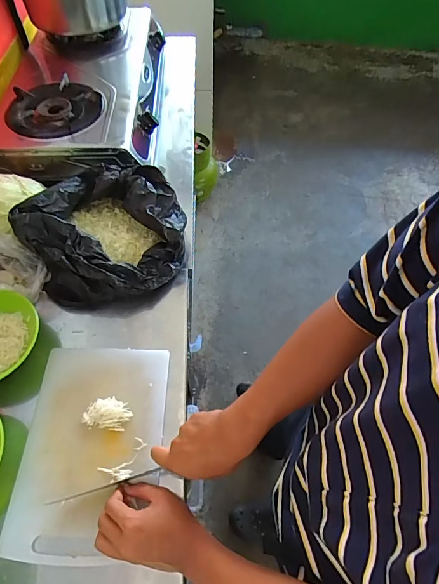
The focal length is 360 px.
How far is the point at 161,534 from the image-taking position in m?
0.433

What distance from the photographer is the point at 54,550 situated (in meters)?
0.474

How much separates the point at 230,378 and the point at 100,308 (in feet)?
2.702

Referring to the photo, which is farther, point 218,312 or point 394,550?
point 218,312

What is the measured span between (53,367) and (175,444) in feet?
0.898

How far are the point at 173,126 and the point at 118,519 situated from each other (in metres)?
0.892

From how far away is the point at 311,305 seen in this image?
1.607m

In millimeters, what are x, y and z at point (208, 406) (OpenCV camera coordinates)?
(-41, 429, 1344)

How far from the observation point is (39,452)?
528 millimetres

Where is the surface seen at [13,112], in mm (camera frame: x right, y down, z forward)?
(-467, -405, 813)

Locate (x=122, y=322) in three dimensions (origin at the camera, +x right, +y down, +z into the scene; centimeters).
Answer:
(-18.3, 5.7, 67.4)

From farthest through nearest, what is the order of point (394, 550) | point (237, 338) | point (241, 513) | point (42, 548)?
1. point (237, 338)
2. point (241, 513)
3. point (42, 548)
4. point (394, 550)

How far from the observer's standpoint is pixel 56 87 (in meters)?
0.833

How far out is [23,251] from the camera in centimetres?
63.5

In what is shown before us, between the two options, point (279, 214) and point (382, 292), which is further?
point (279, 214)

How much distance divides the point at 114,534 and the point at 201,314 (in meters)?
1.125

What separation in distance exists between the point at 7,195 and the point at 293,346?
23.32 inches

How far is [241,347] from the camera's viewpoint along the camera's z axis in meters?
1.482

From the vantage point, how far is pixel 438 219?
301 mm

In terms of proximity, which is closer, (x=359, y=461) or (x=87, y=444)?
(x=359, y=461)

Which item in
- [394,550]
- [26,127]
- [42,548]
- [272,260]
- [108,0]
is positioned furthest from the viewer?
[272,260]

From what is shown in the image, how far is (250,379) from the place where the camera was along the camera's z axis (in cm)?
138.3

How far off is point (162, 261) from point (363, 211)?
4.862ft
